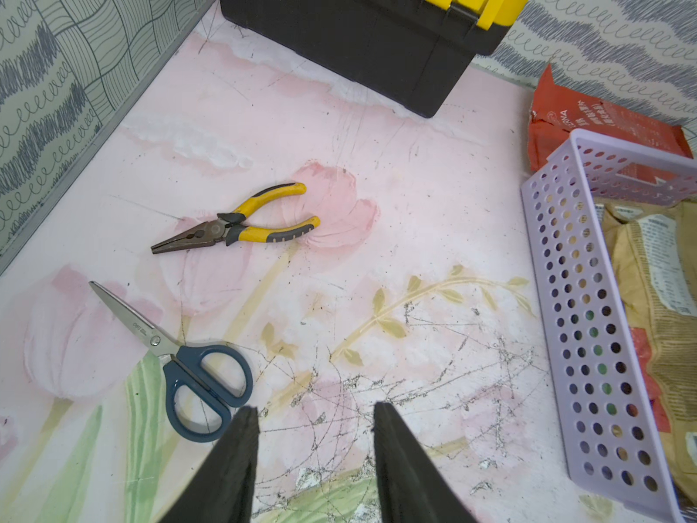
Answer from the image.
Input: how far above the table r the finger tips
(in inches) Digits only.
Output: 6.8
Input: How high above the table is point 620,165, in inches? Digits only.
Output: 2.3
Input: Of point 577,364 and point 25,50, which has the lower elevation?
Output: point 577,364
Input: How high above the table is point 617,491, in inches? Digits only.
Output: 1.7
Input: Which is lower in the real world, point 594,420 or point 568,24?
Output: point 594,420
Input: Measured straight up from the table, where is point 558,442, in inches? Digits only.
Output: 0.0
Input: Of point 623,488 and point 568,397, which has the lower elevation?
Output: point 568,397
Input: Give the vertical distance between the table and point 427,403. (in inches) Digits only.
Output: 0.0
